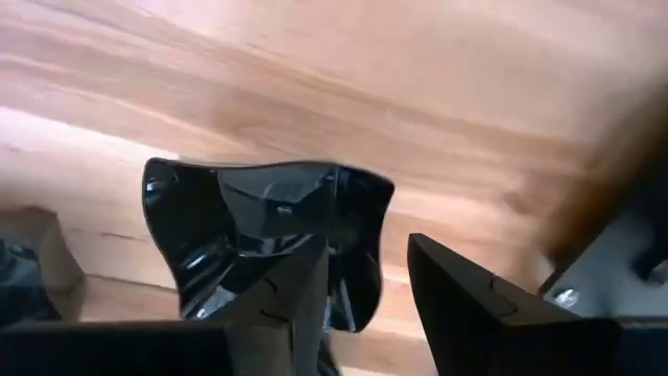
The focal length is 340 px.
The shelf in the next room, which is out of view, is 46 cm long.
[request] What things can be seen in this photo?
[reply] A shiny black item with wavy edges, dark gripper fingers, a wooden surface, part of a brown and black object at the left, and a blurry dark and grey object at the right.
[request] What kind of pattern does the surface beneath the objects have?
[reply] Wood grain
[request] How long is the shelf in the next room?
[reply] 46 cm
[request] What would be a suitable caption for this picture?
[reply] A robot gripper hovers over a glossy black item on a wooden surface.
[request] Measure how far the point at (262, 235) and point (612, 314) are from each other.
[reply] 7.1 inches.
